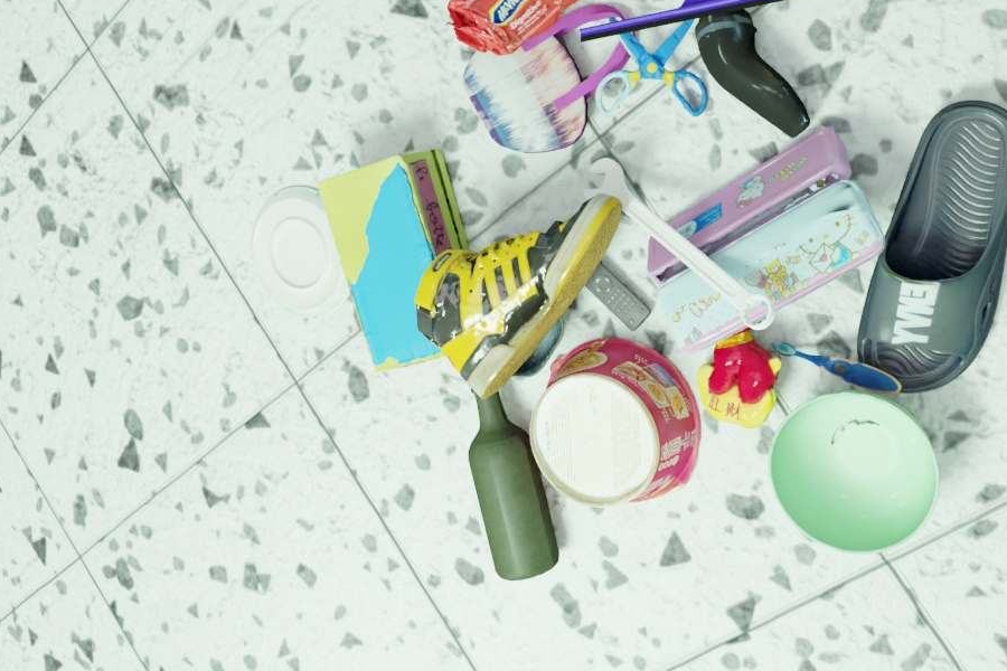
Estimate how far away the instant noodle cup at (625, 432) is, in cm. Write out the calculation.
Endpoints: (529, 424), (701, 423)
Actual span ≈ 17.4 cm
Span in the image = √((701 − 529)² + (424 − 423)²) = 172 px
Focal length ≈ 1030 px
Depth = focal length × actual span ÷ span in the image = 1030 × 17.4 ÷ 172 = 104.2 cm
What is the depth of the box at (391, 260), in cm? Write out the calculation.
Endpoints: (377, 161), (436, 356)
Actual span ≈ 22.0 cm
Span in the image = √((436 − 377)² + (356 − 161)²) = 204 px
Depth = focal length × actual span ÷ span in the image = 1030 × 22.0 ÷ 204 = 111.1 cm
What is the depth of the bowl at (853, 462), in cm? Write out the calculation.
Endpoints: (769, 470), (938, 470)
Actual span ≈ 15.5 cm
Span in the image = 938 − 769 = 169 px
Depth = focal length × actual span ÷ span in the image = 1030 × 15.5 ÷ 169 = 94.5 cm
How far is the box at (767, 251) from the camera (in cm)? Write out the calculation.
Endpoints: (656, 305), (865, 196)
Actual span ≈ 21.3 cm
Span in the image = √((865 − 656)² + (305 − 196)²) = 236 px
Depth = focal length × actual span ÷ span in the image = 1030 × 21.3 ÷ 236 = 93.0 cm
